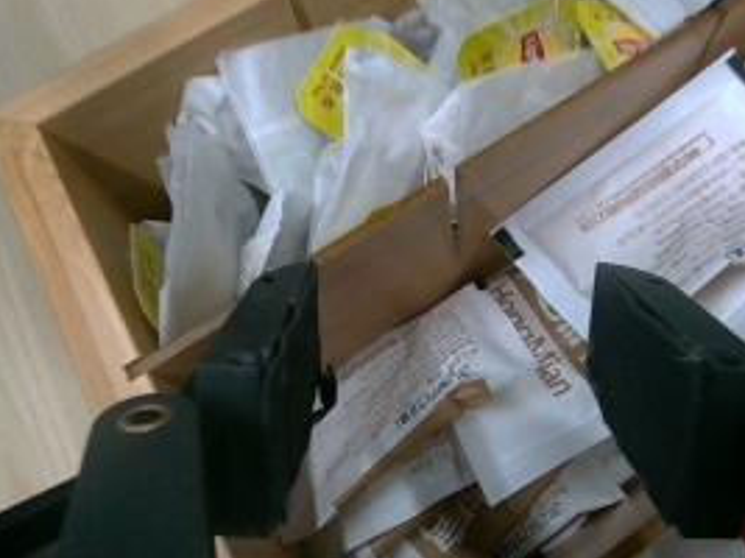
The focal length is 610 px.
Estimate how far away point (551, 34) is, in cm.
15.1
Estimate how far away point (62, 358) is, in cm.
19.6
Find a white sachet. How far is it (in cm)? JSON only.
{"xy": [369, 168], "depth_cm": 13.9}
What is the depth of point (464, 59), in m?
0.148
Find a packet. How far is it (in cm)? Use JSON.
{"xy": [718, 185], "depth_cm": 13.3}
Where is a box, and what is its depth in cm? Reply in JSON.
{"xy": [73, 135], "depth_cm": 14.5}
